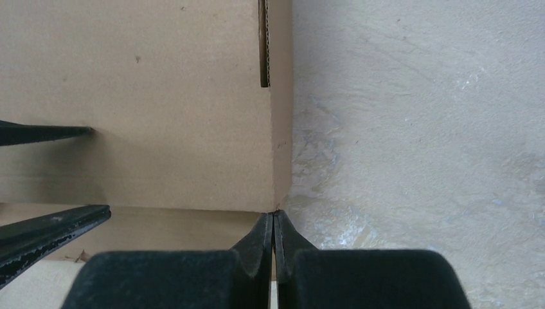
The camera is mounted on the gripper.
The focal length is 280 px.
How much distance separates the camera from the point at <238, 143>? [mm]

133 millimetres.

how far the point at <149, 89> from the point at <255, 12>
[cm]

6.3 centimetres.

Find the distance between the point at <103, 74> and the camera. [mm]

139 millimetres.

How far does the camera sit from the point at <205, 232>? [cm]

19.3 centimetres.

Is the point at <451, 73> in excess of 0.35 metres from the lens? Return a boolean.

False

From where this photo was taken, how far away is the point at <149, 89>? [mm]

136 millimetres.

